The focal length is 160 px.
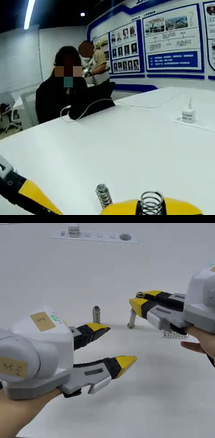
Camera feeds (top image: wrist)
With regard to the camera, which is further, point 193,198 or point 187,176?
point 187,176

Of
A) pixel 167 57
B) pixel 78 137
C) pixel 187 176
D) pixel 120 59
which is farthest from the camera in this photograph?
pixel 120 59

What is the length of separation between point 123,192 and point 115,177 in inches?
1.73

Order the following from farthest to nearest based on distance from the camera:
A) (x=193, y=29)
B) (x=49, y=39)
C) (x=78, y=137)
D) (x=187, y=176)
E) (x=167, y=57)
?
1. (x=49, y=39)
2. (x=167, y=57)
3. (x=193, y=29)
4. (x=78, y=137)
5. (x=187, y=176)

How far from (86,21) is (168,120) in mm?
5033

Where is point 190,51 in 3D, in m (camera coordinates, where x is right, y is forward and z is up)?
(1.163, 2.036, 0.872)

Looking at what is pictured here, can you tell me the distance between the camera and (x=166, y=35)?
231.7 centimetres

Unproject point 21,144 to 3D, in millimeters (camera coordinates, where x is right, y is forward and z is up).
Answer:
(-317, 506, -118)

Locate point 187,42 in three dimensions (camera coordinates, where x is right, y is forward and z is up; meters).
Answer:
(1.118, 2.039, 1.005)

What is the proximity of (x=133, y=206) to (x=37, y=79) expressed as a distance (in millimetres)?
4839

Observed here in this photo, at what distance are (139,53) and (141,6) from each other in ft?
3.206

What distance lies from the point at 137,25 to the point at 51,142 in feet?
9.819

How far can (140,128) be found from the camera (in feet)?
1.541

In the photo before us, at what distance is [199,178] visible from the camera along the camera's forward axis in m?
0.210

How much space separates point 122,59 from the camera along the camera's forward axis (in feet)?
11.402

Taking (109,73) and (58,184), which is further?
(109,73)

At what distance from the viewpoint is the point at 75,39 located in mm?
4660

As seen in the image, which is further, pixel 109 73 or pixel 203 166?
pixel 109 73

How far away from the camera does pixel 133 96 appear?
95.6cm

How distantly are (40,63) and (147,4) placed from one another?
325.2 cm

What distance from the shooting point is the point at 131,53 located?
3.171 meters

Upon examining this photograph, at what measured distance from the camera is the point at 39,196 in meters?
0.122

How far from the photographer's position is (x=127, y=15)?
9.844ft
